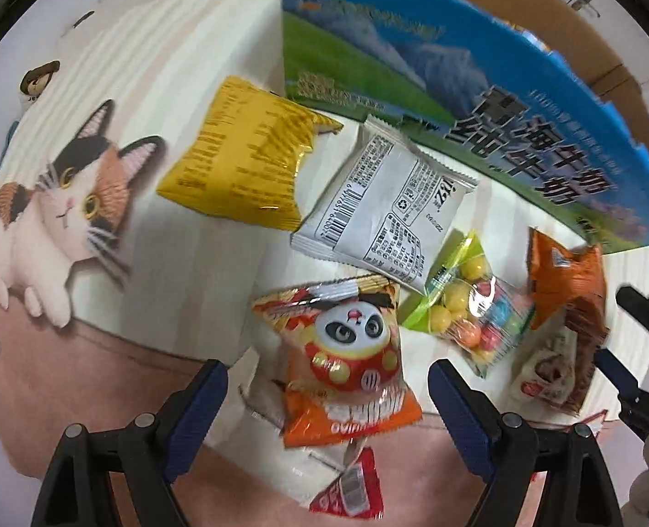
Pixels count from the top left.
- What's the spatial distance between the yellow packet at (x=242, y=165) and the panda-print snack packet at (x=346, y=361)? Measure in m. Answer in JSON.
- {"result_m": 0.116}
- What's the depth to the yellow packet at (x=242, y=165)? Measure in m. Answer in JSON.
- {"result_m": 0.138}
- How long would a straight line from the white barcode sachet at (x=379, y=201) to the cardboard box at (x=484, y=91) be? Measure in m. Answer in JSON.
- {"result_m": 0.086}
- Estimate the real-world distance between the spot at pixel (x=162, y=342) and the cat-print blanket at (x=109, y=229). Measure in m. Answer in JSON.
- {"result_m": 0.079}
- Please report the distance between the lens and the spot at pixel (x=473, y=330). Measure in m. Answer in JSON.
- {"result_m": 0.152}
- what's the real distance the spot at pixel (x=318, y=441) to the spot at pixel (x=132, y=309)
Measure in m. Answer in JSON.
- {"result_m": 0.136}
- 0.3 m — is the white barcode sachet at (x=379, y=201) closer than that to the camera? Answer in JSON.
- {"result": true}
